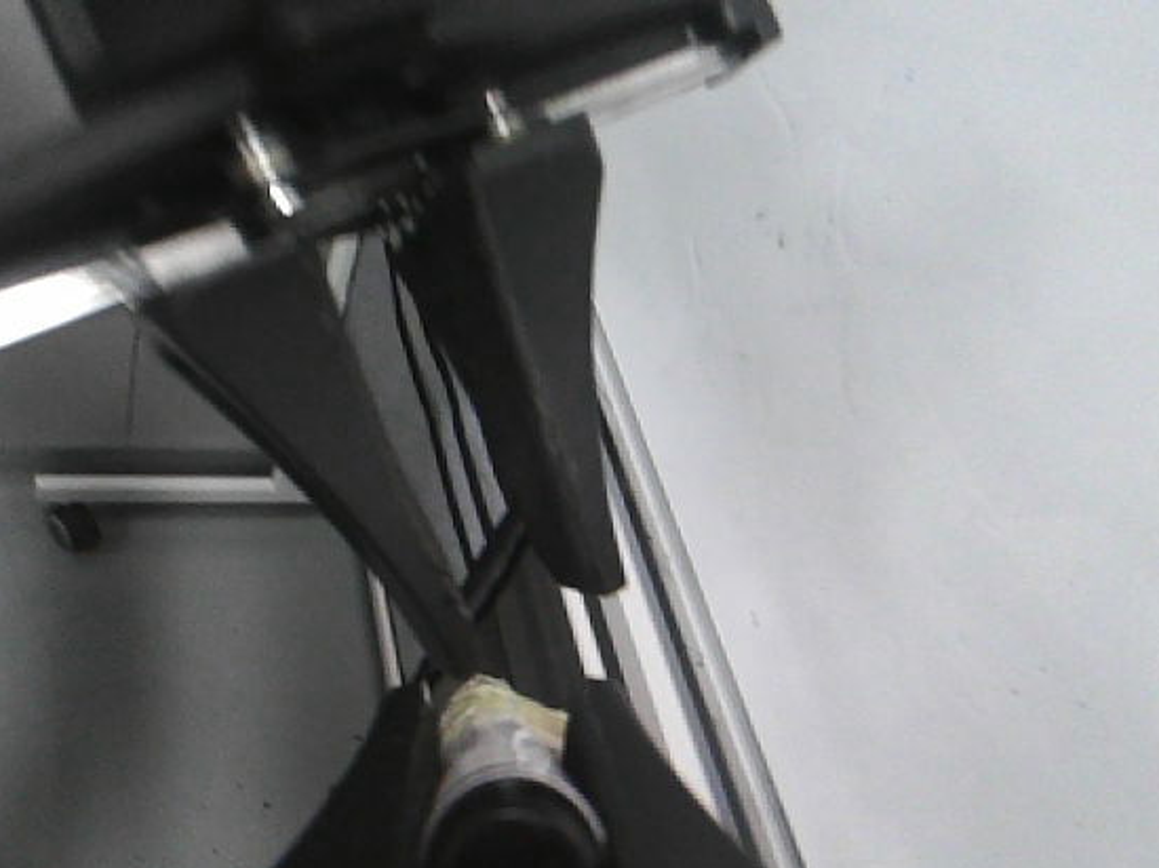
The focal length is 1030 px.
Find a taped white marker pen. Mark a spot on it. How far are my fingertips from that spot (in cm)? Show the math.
Where the fingertips would meet: pixel (514, 763), depth ≈ 11.7 cm
Taped white marker pen: pixel (504, 845), depth ≈ 7.9 cm
Forward = object depth − fingertip depth = 7.9 − 11.7 = -3.8 cm
Right of the fingertips ≈ -0.1 cm
Down from the fingertips ≈ -0.4 cm
Total distance = √(forward² + right² + down²) = √((-3.8)² + (-0.1)² + (-0.4)²) = 3.8 cm
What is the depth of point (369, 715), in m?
1.242
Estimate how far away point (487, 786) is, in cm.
8.3
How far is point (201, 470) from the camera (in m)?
1.313
